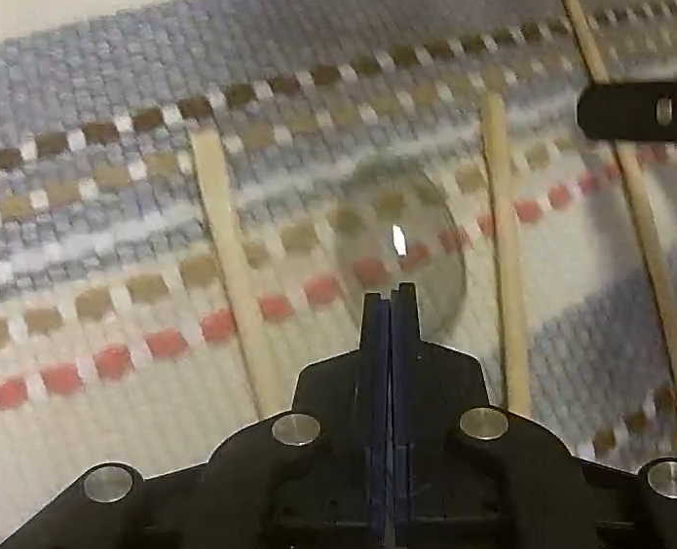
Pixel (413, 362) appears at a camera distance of 101 millimeters.
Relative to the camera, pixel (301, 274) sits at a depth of 145 millimeters.
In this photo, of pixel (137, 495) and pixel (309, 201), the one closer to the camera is pixel (137, 495).
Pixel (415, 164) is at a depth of 161 millimeters.
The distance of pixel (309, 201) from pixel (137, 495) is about 93 millimeters.
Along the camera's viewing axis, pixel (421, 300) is 150 millimeters out.
